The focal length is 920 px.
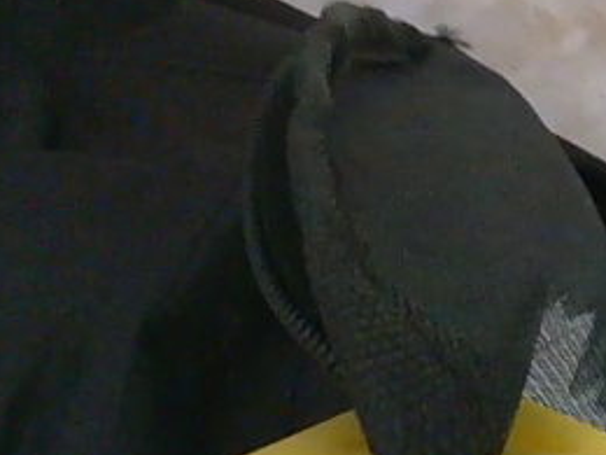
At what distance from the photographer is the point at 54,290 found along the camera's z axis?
13.80 inches

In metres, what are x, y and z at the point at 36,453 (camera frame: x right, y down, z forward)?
(-0.087, 0.074, 0.336)

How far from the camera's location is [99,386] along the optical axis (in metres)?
0.335

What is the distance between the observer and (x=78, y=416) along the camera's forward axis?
1.096 feet

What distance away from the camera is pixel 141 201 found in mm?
360

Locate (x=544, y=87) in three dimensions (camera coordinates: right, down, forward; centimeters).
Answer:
(12.0, -6.9, 44.2)

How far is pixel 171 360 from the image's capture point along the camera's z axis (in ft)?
1.115

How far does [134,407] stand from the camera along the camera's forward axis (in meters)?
0.333

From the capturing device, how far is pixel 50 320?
346 millimetres

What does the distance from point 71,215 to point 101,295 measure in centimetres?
3.5

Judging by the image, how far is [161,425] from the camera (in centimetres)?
33.5

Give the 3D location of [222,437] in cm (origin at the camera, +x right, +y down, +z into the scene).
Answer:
(-2.7, 7.2, 34.1)

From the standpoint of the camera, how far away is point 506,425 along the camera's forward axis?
0.252 feet
